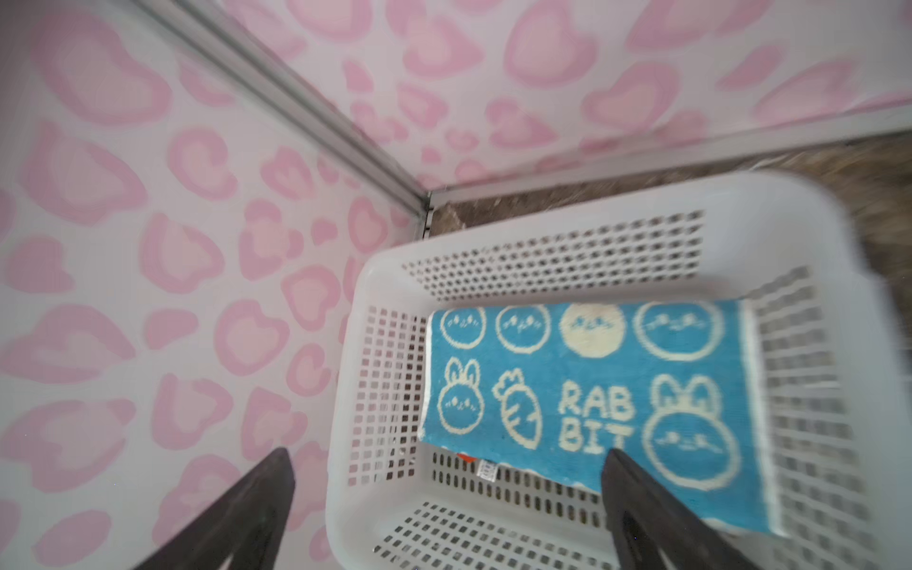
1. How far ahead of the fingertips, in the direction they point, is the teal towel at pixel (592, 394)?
about 13.0 centimetres
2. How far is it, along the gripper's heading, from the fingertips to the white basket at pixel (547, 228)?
about 17.5 centimetres
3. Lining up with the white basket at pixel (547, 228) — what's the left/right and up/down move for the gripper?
right 8.3 centimetres and up 1.4 centimetres
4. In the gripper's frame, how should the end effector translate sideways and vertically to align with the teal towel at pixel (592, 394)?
right 12.2 centimetres and down 10.2 centimetres
